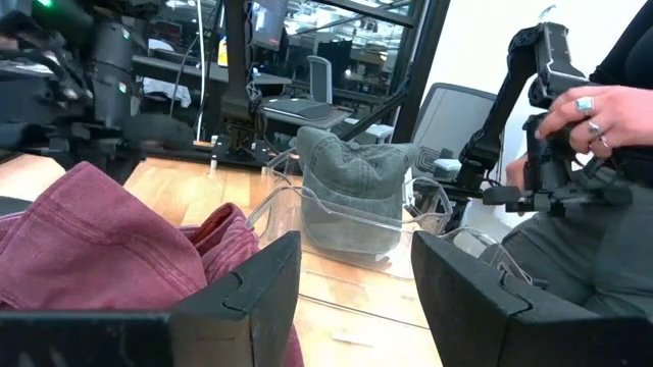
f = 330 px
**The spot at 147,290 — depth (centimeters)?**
20.8 cm or so.

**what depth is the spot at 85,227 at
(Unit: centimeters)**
I'd say 20.1 cm.

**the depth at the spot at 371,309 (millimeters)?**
370 mm or so.

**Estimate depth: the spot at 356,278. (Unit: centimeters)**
The camera is 41.9 cm from the spot at 356,278.

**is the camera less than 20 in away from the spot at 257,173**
no

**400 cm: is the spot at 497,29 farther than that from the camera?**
no

